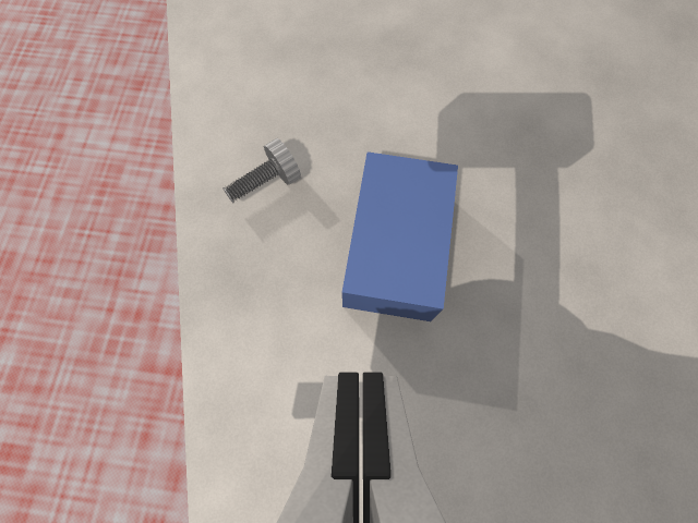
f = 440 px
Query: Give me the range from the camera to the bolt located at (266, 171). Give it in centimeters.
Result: Depth: 18 cm.
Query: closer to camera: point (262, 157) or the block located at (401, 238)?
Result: The block located at (401, 238) is closer to the camera.
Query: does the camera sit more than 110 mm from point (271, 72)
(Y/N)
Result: Y.
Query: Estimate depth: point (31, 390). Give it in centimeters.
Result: 17 cm from the camera.
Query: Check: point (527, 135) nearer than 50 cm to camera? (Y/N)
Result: Y.
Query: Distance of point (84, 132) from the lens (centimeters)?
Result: I'd say 20 cm.
